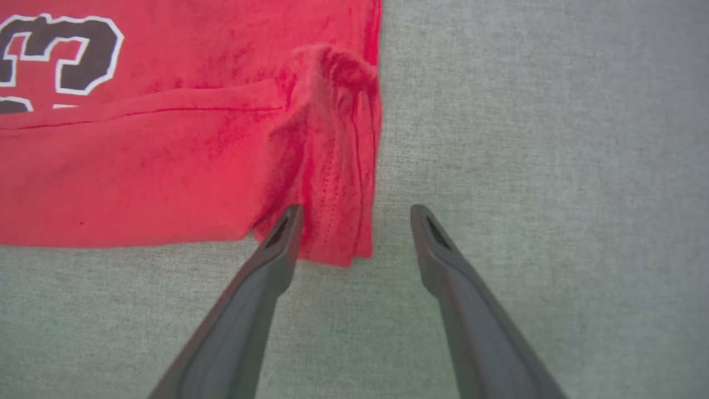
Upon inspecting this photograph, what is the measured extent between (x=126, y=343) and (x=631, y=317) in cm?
24.2

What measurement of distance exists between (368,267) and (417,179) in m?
0.047

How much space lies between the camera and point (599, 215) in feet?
0.415

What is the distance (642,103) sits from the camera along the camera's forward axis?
0.135 meters

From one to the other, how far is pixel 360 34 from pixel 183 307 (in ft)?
0.501

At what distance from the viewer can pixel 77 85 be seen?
126 mm

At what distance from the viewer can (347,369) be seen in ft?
0.396

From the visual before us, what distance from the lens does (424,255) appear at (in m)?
0.087

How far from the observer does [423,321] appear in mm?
122

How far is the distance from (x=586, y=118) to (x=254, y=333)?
17.3 cm

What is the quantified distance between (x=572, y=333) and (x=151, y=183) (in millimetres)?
204

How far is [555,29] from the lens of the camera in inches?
5.49

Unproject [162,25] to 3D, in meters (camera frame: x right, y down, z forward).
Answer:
(-0.096, -0.085, 0.131)

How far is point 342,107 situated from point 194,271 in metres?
0.100

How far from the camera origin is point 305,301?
122mm

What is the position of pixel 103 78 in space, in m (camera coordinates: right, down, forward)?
(-0.123, -0.058, 0.127)

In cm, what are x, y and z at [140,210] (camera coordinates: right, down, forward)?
(-9.1, 0.6, 11.4)

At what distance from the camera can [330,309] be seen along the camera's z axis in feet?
0.399

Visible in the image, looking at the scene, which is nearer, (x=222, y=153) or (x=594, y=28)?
(x=222, y=153)
